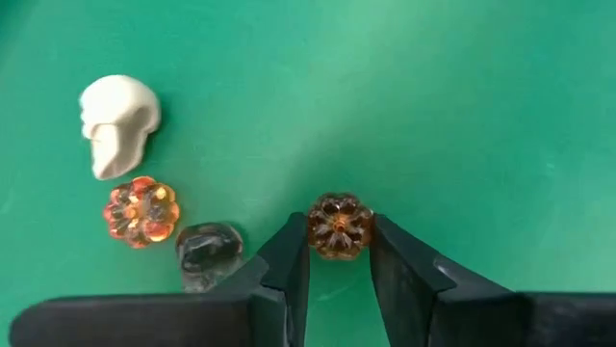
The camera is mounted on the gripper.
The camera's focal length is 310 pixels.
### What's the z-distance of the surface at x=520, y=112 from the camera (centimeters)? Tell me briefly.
The estimated depth of the surface at x=520, y=112 from the camera is 10.8 centimeters.

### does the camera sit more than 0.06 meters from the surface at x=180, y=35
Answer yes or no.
Yes

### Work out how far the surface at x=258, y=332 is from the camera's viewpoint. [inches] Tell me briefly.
The distance between the lens and the surface at x=258, y=332 is 1.6 inches.

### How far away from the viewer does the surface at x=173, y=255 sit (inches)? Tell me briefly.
The estimated depth of the surface at x=173, y=255 from the camera is 4.2 inches.

